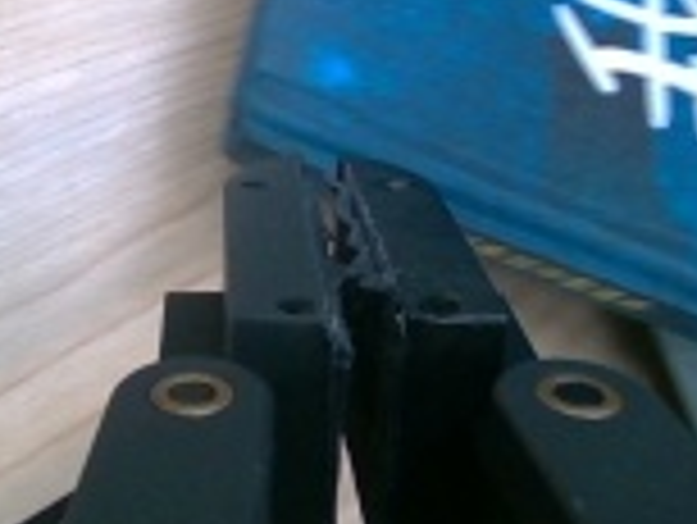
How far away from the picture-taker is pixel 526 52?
15.1 cm

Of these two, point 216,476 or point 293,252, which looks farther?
point 293,252

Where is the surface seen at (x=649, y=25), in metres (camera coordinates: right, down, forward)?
(0.047, -0.038, 0.162)

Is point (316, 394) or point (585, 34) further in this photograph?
point (585, 34)

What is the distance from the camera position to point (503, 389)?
0.076 meters

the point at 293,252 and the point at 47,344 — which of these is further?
the point at 47,344

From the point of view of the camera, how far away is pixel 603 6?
158 mm

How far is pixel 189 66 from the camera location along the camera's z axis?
0.154 meters

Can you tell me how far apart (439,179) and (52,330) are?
56 millimetres

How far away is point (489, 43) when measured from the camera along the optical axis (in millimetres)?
147

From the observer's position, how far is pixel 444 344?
80mm

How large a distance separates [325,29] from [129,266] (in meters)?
0.044

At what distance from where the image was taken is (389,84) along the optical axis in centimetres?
13.1

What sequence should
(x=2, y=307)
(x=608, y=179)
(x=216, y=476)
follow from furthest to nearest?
1. (x=608, y=179)
2. (x=2, y=307)
3. (x=216, y=476)

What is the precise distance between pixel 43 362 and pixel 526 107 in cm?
7.8

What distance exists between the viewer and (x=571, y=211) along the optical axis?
146 mm

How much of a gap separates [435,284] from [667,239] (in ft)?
0.255

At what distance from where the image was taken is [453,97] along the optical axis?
0.135 m

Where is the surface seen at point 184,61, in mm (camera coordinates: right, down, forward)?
(-26, -32, 154)

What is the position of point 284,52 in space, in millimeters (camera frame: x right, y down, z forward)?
(-8, -27, 126)

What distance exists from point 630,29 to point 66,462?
10.7 cm

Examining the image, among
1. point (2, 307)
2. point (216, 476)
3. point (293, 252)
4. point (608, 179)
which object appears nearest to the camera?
point (216, 476)

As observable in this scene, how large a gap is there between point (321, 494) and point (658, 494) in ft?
0.088
